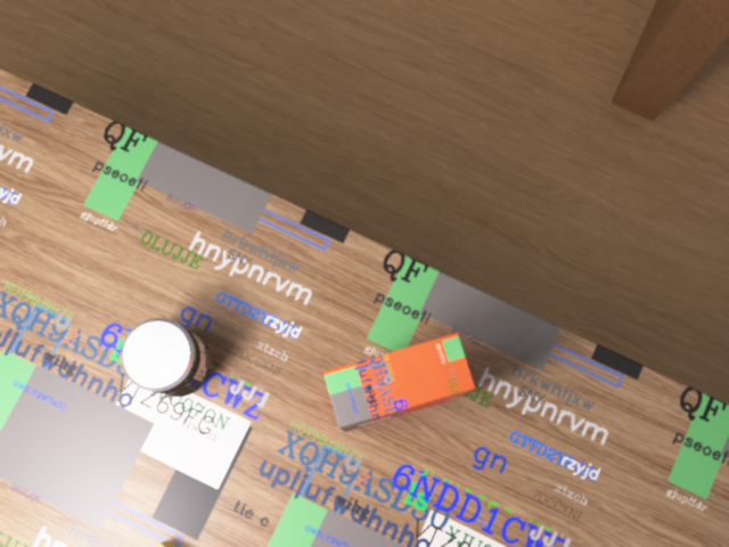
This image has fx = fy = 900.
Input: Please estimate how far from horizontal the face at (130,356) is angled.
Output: Around 1°
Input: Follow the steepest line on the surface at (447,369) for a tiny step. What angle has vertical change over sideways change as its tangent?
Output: Around 0°
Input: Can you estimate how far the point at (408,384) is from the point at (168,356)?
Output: Around 10 inches
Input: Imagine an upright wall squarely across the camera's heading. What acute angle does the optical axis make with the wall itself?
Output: Around 11°
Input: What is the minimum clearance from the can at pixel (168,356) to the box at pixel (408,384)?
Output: Around 5 inches
